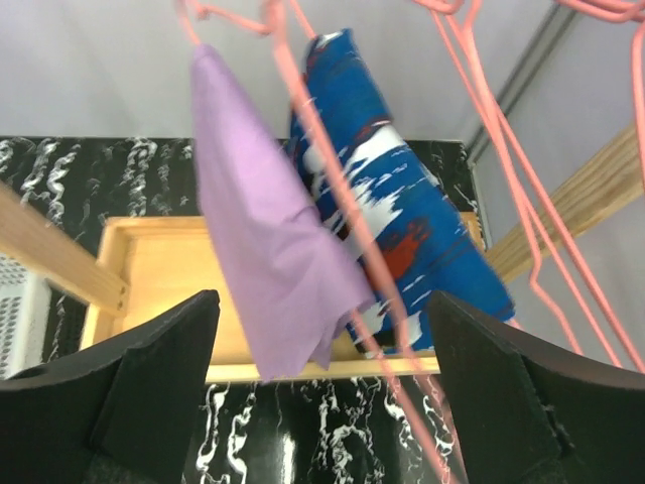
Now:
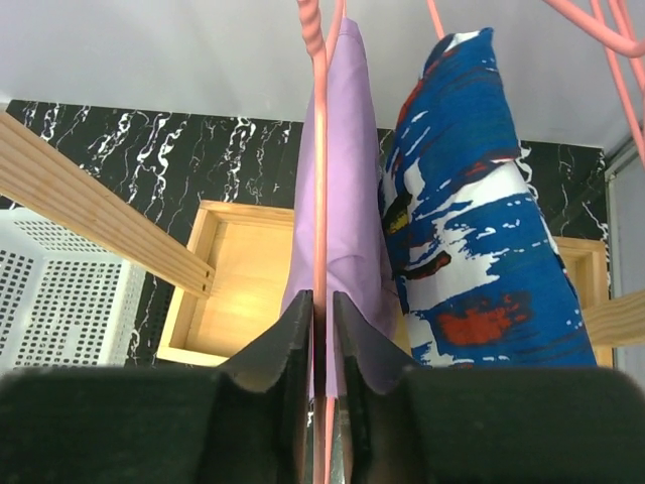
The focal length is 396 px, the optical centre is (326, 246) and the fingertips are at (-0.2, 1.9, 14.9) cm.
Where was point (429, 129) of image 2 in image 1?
[321, 111]
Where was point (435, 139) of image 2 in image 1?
[328, 117]
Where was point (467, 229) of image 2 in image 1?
[369, 180]
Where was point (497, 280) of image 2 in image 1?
[401, 213]
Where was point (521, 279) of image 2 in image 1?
[418, 207]
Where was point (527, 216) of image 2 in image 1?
[410, 161]
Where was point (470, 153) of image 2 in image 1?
[356, 121]
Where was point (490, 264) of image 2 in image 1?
[393, 202]
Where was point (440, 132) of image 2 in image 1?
[331, 111]
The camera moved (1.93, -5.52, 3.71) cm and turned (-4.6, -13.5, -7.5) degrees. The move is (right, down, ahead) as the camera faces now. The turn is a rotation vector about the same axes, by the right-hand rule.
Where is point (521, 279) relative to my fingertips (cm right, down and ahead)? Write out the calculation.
Match in image 1: (418, 207)
Lens distortion: small
Without the rotation = (418, 207) rotated by (4.6, 13.5, 7.5) degrees = (533, 190)
Shift in y = 190 - 279 = -89 px
Pixels from centre = 190 - 246 = -56 px
Depth = (focal length * move down - pixels from centre * move ahead) / shift = (396 * (-5.52) - (-56) * 3.71) / (-89) = (-2185.92 - (-207.76)) / (-89) = -1978.16 / (-89) = 22.2 cm
Right of the camera = (x - centre x) * depth / focal length = (521 - 326) * 22.2 / 396 = 10.9 cm
Down from the camera = (y - centre y) * depth / focal length = (279 - 246) * 22.2 / 396 = 1.9 cm
From the fingertips = (right, down, depth) - fingertips = (10.9, 1.9, 22.2) - (-0.2, 1.9, 14.9) = (11.1, 0.0, 7.3) cm
If I closed now, would that point be between the fingertips? no
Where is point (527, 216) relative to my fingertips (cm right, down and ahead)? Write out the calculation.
Match in image 1: (410, 161)
Lens distortion: small
Without the rotation = (410, 161) rotated by (4.6, 13.5, 7.5) degrees = (532, 138)
Shift in y = 138 - 216 = -78 px
Pixels from centre = 138 - 246 = -108 px
Depth = (focal length * move down - pixels from centre * move ahead) / shift = (396 * (-5.52) - (-108) * 3.71) / (-78) = (-2185.92 - (-400.68)) / (-78) = -1785.24 / (-78) = 22.9 cm
Right of the camera = (x - centre x) * depth / focal length = (527 - 326) * 22.9 / 396 = 11.6 cm
Down from the camera = (y - centre y) * depth / focal length = (216 - 246) * 22.9 / 396 = -1.7 cm
From the fingertips = (right, down, depth) - fingertips = (11.6, -1.7, 22.9) - (-0.2, 1.9, 14.9) = (11.8, -3.6, 8.0) cm
If I closed now, would that point be between the fingertips? no
